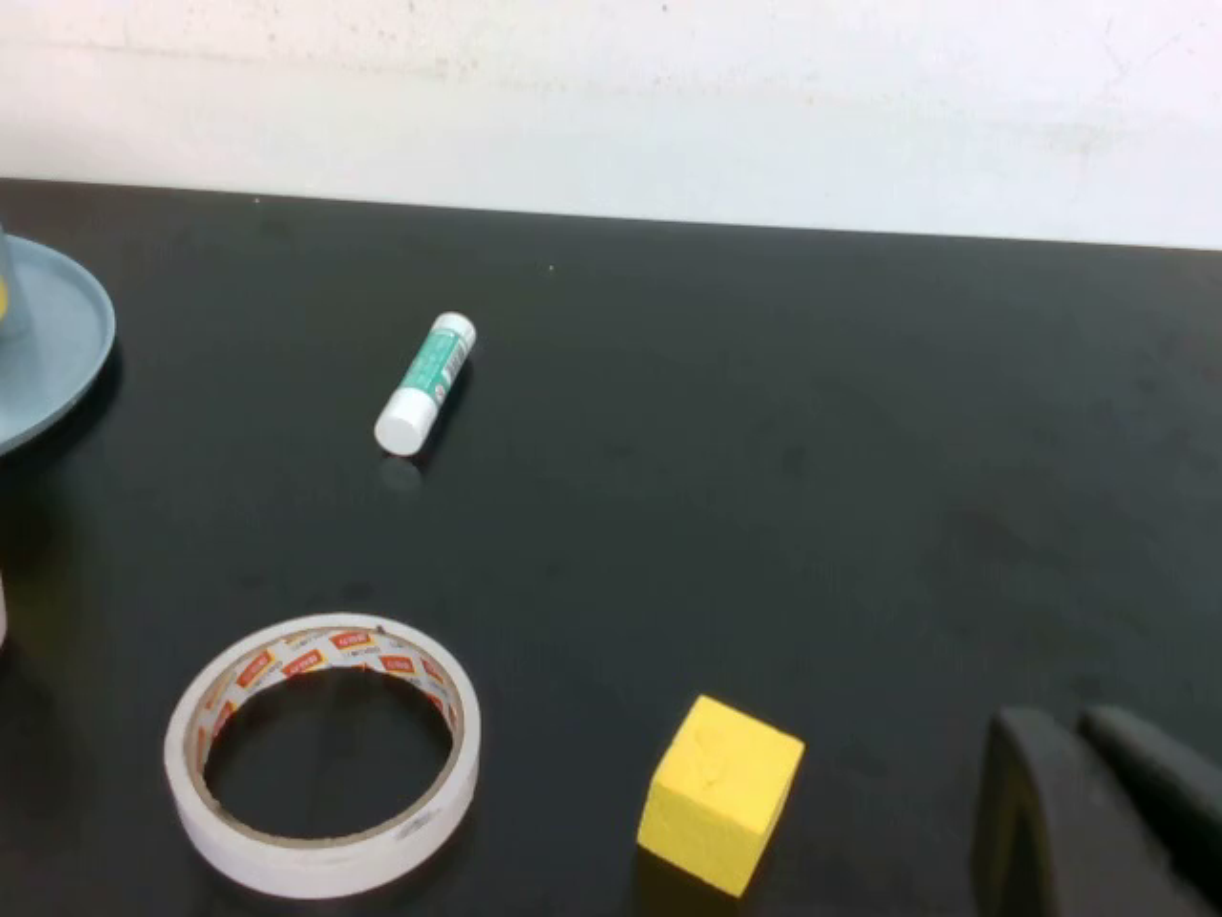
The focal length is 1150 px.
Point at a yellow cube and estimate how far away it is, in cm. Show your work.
Location: (718, 791)
Edges: (681, 870), (754, 718)
Size in the image = sqrt((754 - 681)^2 + (870 - 718)^2) = 169 px
Actual size ≈ 5.0 cm
Depth = focal length * actual size / size in the image = 1150 * 5.0 / 169 = 34.0 cm
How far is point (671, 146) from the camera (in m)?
0.66
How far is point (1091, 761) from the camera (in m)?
0.10
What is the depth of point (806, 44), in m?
0.62
